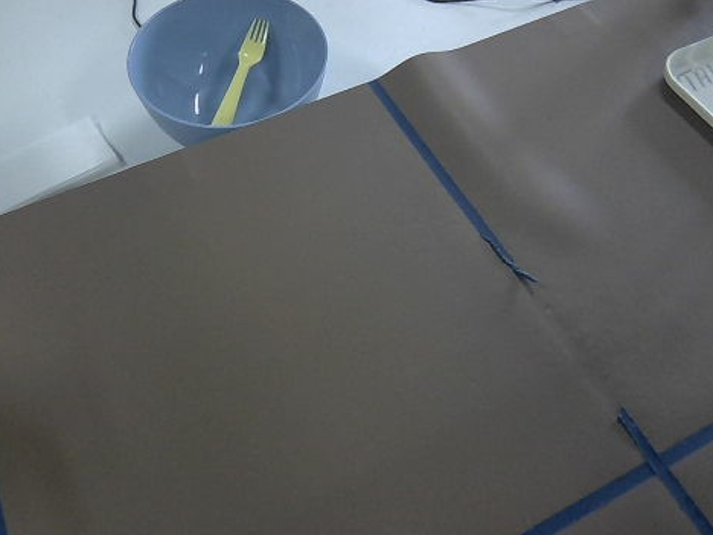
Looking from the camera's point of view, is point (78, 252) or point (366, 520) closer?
point (366, 520)

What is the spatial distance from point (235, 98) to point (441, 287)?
321 mm

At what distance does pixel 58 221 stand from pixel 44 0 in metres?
0.439

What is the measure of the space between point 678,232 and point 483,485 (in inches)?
10.55

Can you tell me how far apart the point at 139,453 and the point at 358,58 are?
1.725 feet

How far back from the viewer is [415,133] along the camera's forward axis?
62.3cm

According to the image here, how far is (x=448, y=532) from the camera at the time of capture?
45.4cm

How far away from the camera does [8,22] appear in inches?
32.74

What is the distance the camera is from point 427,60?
0.662m

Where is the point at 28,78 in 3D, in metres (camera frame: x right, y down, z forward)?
(-0.374, -0.215, 0.784)

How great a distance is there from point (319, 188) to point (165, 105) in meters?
0.216

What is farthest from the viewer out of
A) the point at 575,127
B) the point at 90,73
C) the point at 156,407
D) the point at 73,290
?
the point at 90,73

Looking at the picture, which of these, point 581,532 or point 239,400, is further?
point 239,400

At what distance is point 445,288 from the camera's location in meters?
0.544

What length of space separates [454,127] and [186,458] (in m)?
0.358

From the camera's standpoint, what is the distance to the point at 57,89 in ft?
2.550

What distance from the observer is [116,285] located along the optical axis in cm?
53.4

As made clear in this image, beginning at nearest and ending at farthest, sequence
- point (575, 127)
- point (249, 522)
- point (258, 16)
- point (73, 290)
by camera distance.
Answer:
point (249, 522) → point (73, 290) → point (575, 127) → point (258, 16)

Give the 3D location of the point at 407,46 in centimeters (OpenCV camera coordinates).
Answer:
(6.0, -26.0, 83.1)

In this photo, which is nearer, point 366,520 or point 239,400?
point 366,520

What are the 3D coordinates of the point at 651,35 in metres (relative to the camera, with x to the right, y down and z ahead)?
(0.287, -0.226, 0.699)

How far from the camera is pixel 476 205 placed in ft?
1.923

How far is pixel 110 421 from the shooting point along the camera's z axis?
48.0 cm
